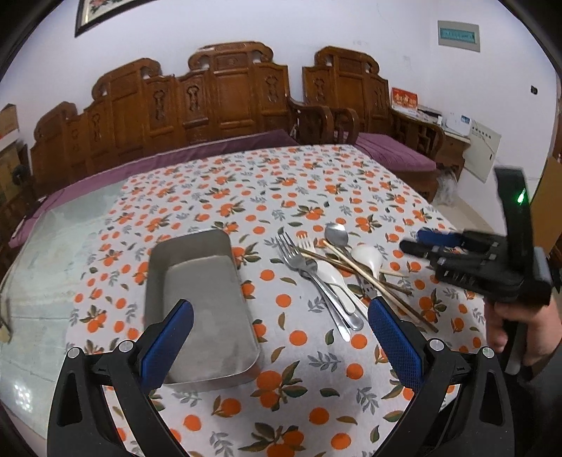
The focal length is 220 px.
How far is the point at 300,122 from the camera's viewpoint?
1.031 m

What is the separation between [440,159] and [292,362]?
163.4 centimetres

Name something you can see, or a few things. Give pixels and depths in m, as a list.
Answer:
- carved wooden bench (225, 95): 1.061 m
- empty metal tray (200, 299): 0.277 m
- metal spoon (336, 234): 0.356 m
- orange-patterned tablecloth (281, 190): 0.493 m

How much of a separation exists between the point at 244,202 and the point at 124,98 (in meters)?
1.275

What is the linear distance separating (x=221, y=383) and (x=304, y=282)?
180 millimetres

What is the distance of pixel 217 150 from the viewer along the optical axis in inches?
40.71

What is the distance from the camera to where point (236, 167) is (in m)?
0.590

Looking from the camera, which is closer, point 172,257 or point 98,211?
point 172,257

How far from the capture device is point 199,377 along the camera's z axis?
7.80 inches

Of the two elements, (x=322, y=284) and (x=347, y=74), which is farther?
(x=347, y=74)

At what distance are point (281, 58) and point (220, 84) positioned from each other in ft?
1.410

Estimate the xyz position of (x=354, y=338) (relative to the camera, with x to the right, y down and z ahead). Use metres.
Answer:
(0.092, 0.123, 0.238)

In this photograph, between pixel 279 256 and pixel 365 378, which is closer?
pixel 365 378

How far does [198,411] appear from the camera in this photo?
0.552 feet

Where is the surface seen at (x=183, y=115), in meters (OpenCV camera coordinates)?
(-0.585, -0.743, 1.052)

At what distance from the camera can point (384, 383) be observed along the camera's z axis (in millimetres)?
189

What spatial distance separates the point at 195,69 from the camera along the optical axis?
928 millimetres

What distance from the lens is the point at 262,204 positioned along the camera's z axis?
1.476ft
